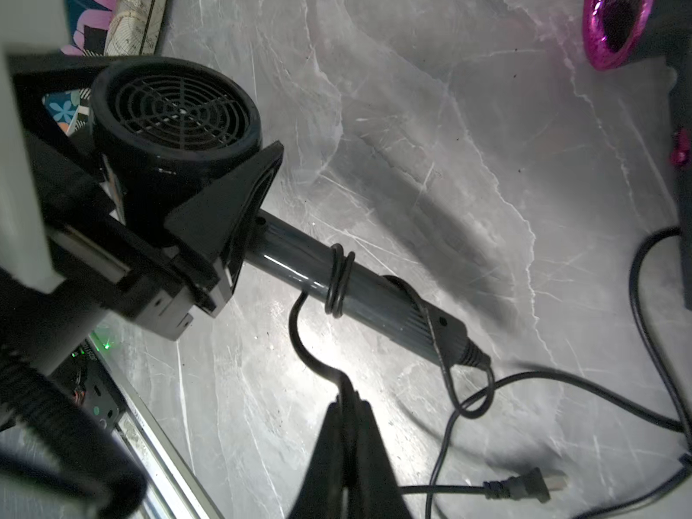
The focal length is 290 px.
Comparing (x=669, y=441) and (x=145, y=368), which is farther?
(x=145, y=368)

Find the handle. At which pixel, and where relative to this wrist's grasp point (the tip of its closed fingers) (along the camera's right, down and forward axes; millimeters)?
(366, 291), offset (14, -30, 84)

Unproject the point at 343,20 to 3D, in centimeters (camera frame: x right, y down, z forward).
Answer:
(-0.3, -23.0, 29.4)

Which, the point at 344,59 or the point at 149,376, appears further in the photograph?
the point at 149,376

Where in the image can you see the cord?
[294, 331]

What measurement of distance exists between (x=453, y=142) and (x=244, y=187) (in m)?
0.203

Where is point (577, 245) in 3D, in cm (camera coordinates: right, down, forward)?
(18.1, -1.1, 23.1)

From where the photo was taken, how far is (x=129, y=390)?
14.93 inches

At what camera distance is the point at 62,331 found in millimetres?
104

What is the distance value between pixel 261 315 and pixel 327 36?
285mm

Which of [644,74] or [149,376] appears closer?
[644,74]

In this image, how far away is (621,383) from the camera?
0.729ft

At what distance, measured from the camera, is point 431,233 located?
0.265 m

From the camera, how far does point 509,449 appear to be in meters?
0.244

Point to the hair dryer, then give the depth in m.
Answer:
[177, 107], 0.135 m

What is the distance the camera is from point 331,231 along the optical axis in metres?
0.294

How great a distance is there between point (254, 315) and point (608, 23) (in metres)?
0.376

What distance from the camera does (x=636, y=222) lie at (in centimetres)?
22.0

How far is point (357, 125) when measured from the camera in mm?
287

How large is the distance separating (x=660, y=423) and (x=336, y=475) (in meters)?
0.273
